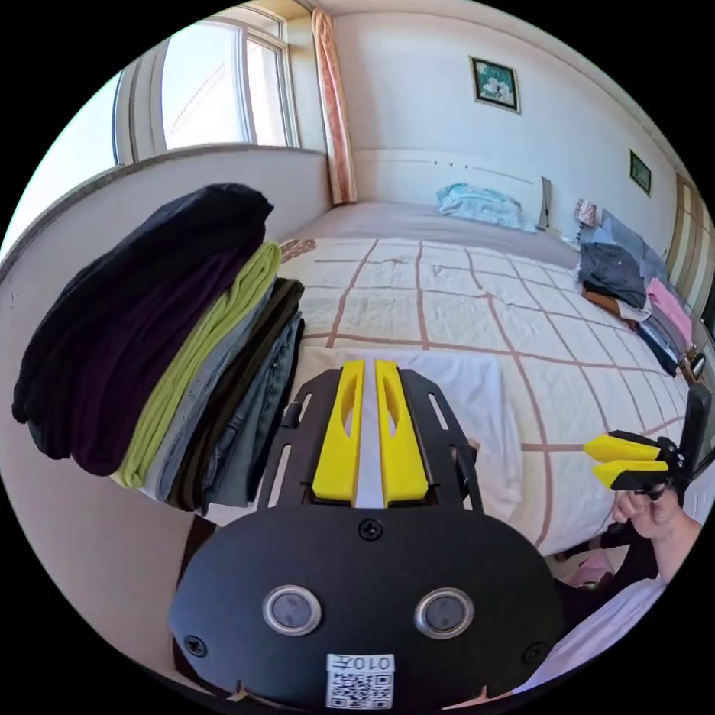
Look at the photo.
Estimate the distance between the camera and the spot at pixel <318, 468>.
6.7 cm

Distance of the spot at pixel <335, 257> from the lens?
62.3 cm

When you look at this photo, can you tell me which of the two, the spot at pixel <369, 338> or the spot at pixel <466, 380>, is positioned farther away from the camera that took it?
the spot at pixel <369, 338>

Give an estimate of the distance between the spot at pixel <318, 468> and the spot at pixel <369, 338>.
31.7 cm

